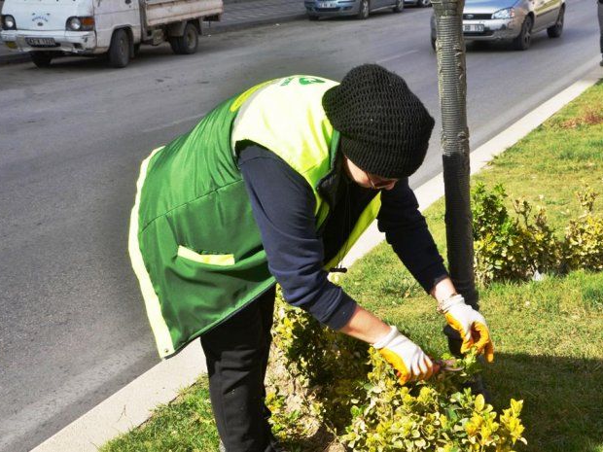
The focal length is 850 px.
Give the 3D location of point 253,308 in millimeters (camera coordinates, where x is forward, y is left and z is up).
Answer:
(2693, 153, -262)

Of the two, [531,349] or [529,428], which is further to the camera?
[531,349]

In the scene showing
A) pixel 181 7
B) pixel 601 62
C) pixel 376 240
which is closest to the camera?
pixel 376 240

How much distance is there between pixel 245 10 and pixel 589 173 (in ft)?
70.2

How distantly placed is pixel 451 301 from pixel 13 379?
2.33m

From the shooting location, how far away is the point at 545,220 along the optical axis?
4619 mm

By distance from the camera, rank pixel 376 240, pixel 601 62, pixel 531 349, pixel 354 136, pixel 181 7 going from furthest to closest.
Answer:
1. pixel 181 7
2. pixel 601 62
3. pixel 376 240
4. pixel 531 349
5. pixel 354 136

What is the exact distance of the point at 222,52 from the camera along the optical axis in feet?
58.0

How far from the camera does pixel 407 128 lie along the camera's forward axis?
2.30 metres

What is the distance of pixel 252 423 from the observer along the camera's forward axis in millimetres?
2845

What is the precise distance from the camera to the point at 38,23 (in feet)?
47.3

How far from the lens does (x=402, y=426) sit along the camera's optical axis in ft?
8.47

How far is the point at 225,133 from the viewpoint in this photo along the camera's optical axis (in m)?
2.54

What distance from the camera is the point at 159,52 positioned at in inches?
703

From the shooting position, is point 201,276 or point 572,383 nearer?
point 201,276

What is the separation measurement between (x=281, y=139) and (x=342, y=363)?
3.27 feet

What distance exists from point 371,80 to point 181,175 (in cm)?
69

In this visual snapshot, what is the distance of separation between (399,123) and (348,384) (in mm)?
1035

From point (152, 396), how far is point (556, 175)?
4435 mm

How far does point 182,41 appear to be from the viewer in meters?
17.1

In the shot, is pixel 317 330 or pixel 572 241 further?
pixel 572 241

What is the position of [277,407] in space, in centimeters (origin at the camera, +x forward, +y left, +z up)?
(318, 9, -68)

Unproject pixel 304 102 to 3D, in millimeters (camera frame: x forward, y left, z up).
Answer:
(2493, -10, 363)
